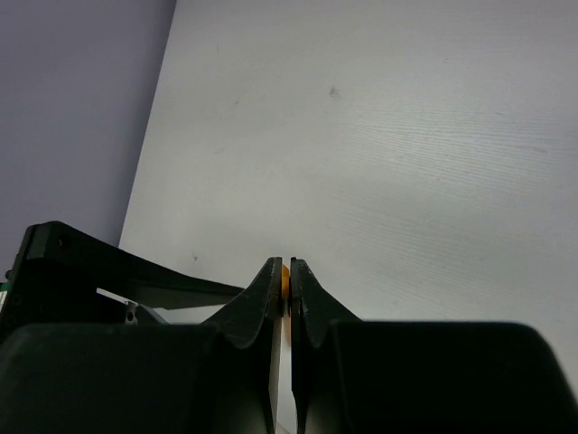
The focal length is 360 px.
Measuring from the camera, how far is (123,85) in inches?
30.24

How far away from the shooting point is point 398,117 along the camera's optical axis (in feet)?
1.327

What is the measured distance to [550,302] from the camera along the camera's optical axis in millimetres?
297

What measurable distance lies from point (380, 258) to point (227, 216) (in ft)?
0.887

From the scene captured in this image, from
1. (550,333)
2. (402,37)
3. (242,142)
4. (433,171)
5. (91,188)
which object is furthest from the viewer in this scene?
(91,188)

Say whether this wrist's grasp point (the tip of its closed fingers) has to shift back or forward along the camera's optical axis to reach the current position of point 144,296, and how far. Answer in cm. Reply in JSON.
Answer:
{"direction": "forward", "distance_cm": 7.7}

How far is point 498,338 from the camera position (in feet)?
0.109

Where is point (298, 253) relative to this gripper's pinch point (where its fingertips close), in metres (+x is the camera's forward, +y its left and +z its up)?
(0.325, -0.017, -0.030)

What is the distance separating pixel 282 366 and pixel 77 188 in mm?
795

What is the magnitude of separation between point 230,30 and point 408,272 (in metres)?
0.516

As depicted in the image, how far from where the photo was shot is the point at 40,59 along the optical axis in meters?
0.654

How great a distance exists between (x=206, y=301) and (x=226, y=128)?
0.420 m

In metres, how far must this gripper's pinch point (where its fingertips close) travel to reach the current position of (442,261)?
0.262

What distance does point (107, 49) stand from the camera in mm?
726

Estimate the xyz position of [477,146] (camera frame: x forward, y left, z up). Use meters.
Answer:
(0.348, -0.189, 0.067)

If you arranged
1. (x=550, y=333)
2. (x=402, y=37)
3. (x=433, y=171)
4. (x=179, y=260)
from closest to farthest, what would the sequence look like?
(x=550, y=333)
(x=433, y=171)
(x=402, y=37)
(x=179, y=260)

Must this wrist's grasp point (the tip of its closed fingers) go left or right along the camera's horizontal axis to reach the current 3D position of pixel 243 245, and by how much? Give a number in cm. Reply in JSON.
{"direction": "left", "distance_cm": 6.5}

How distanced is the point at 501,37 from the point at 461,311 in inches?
10.63

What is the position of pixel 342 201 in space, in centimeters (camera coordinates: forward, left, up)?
(44.0, -7.0, 1.8)

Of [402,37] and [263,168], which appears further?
[263,168]

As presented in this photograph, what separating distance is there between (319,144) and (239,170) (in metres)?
0.153

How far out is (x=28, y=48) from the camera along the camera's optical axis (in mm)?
638

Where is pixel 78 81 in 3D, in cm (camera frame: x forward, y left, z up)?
(70.6, 41.7, 26.8)

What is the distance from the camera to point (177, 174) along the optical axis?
682 mm

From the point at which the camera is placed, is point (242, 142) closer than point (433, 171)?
No

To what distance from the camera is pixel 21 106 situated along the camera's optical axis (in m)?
0.653

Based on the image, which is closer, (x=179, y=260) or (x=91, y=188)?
(x=179, y=260)
